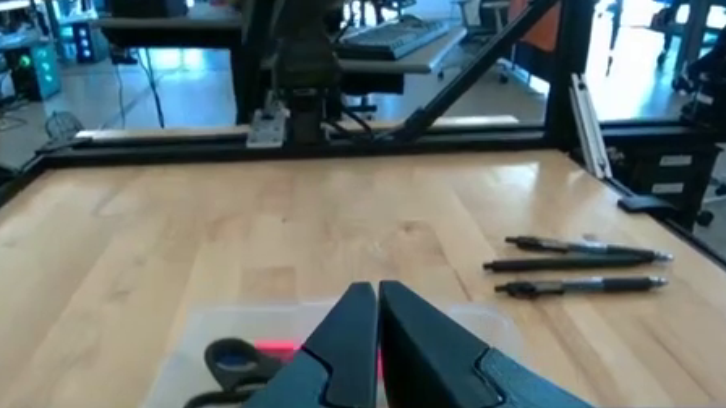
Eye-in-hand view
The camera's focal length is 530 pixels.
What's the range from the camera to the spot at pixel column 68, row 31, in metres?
Along the camera's viewing axis, the spot at pixel column 68, row 31 is 4.593 m out.
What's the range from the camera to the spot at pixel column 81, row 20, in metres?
Along the camera's viewing axis, the spot at pixel column 81, row 20 is 4.546 m out.
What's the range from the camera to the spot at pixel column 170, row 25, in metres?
Along the camera's viewing axis, the spot at pixel column 170, row 25 is 1.115 m out.
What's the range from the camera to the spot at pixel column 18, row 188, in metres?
Along the camera's viewing axis, the spot at pixel column 18, row 188 is 0.627 m out.
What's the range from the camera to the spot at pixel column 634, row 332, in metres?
Along the camera's viewing axis, the spot at pixel column 634, row 332 is 0.394 m out.
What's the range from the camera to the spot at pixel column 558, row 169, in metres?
Along the camera's viewing axis, the spot at pixel column 558, row 169 is 0.692 m out.
